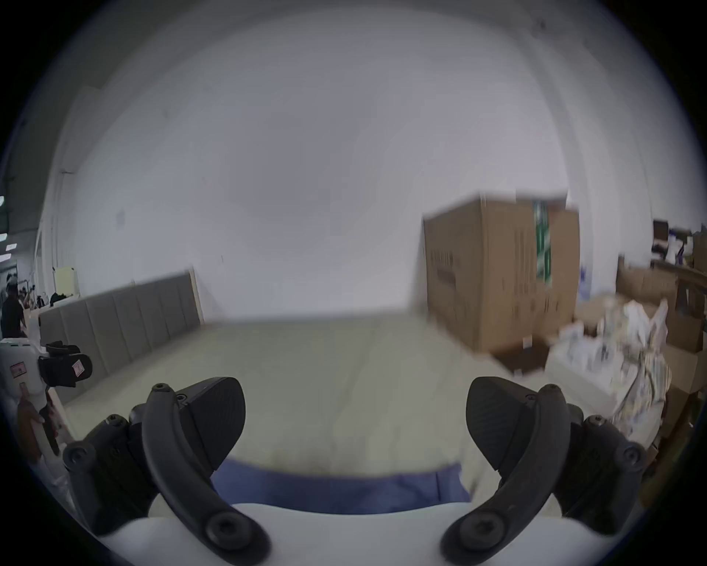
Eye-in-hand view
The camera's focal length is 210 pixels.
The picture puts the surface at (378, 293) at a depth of 119 cm.
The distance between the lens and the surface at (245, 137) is 105 cm.
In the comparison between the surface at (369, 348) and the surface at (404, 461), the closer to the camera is the surface at (404, 461).
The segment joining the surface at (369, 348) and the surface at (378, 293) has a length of 46 cm.
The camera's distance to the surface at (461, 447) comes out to 29 cm.
